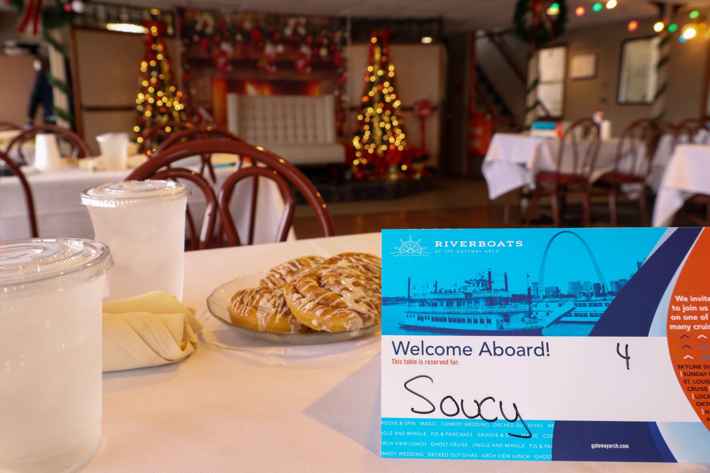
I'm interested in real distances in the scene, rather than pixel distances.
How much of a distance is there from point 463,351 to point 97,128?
766 centimetres

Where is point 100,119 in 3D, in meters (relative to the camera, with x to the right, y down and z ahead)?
(-3.29, -1.51, 7.06)

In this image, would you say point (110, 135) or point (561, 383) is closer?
point (561, 383)

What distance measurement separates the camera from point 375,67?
323 inches

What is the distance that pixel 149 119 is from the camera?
7.12 meters

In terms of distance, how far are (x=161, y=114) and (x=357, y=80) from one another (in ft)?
9.61

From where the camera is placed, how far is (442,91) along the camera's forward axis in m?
9.21

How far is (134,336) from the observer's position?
566mm

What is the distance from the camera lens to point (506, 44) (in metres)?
10.0

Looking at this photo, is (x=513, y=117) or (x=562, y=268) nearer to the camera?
(x=562, y=268)

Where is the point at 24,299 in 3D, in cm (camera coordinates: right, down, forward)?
(-21, 4, 35)

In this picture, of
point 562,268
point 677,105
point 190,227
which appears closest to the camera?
point 562,268

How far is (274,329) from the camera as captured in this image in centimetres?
63

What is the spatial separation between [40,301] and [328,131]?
7838 mm

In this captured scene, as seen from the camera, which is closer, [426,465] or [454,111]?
[426,465]

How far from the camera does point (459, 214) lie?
19.5 ft

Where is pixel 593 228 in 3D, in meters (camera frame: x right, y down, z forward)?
(0.18, -0.01, 0.43)

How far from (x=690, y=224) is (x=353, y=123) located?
473 cm

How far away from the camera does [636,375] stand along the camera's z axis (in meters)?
0.41

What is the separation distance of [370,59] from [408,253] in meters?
8.25

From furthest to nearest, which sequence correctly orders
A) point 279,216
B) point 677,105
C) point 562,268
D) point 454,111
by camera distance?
point 454,111
point 677,105
point 279,216
point 562,268

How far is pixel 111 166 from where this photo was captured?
2.37 meters

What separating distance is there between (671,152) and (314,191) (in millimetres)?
4700
